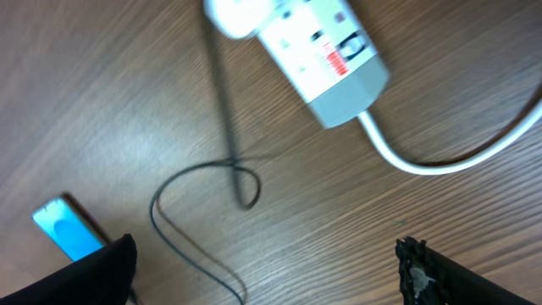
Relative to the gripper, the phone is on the left.
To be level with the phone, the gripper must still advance 209 millimeters.
